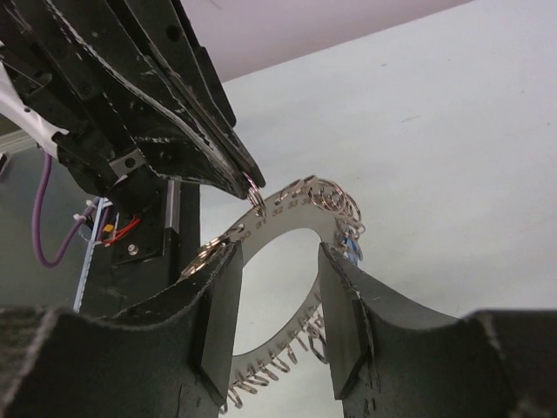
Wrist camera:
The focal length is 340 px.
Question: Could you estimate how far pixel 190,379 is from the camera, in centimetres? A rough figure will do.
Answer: 7 centimetres.

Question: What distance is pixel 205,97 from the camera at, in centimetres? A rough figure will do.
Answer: 15 centimetres.

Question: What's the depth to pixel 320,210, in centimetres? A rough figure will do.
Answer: 18 centimetres.

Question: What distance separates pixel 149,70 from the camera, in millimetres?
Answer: 150 millimetres.

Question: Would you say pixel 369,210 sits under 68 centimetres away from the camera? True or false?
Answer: True.

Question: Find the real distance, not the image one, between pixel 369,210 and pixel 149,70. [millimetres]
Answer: 303 millimetres.

